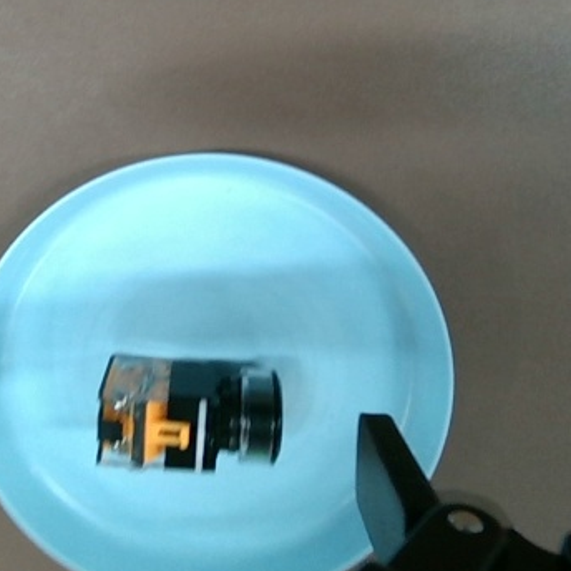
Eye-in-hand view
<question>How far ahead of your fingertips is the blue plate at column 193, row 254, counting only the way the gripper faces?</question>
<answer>approximately 8.8 centimetres</answer>
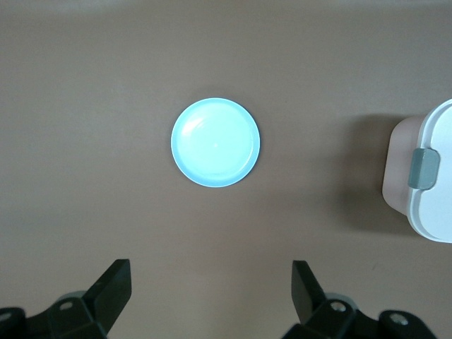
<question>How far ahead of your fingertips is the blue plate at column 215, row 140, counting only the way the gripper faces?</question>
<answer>approximately 43.0 centimetres</answer>
